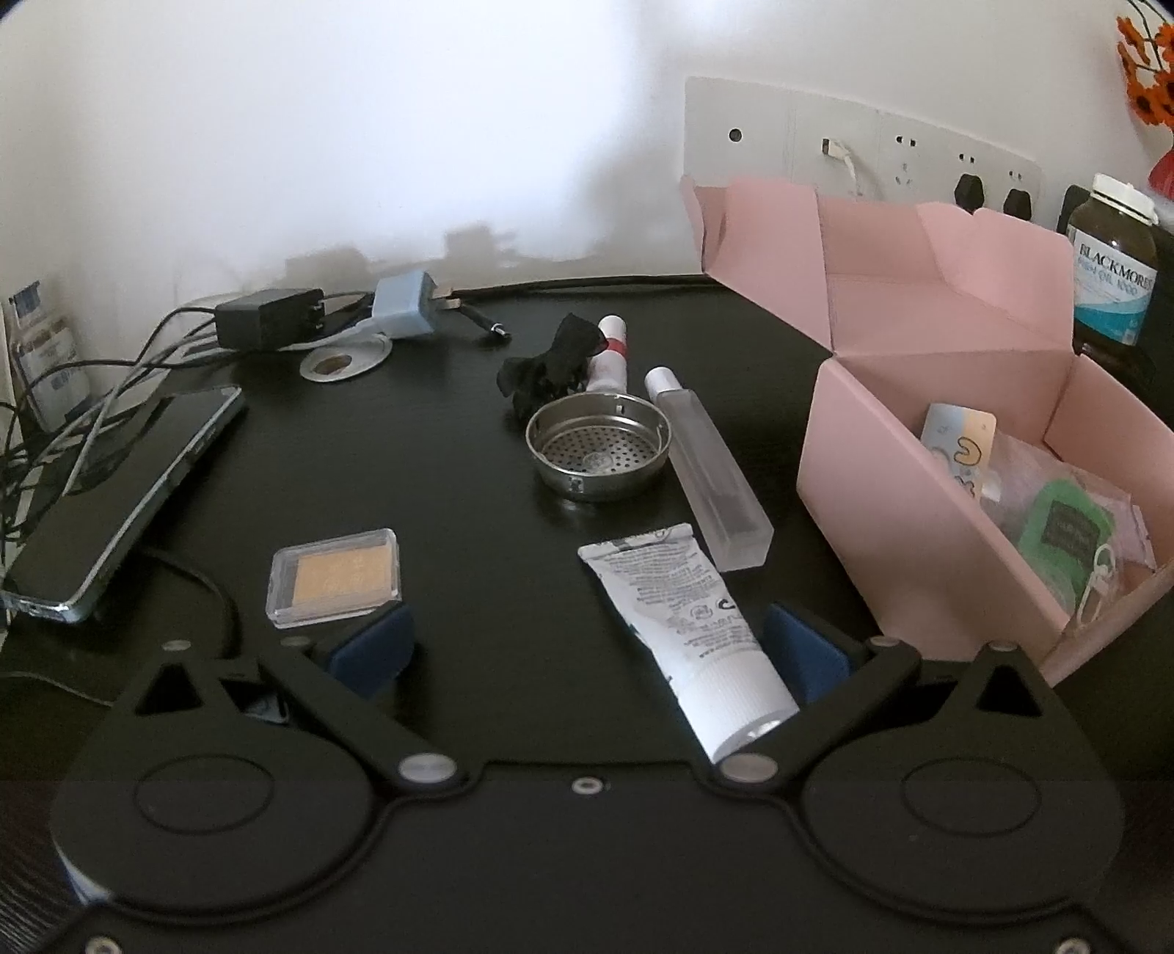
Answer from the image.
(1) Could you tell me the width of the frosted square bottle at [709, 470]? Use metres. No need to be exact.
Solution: 0.02m
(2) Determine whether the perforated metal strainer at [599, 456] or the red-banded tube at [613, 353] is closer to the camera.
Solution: the perforated metal strainer
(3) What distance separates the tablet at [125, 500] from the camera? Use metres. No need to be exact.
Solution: 0.18m
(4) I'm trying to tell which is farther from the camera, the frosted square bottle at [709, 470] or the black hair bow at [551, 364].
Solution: the black hair bow
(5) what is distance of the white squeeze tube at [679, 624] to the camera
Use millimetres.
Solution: 142mm
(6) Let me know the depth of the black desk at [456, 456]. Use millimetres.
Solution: 222mm
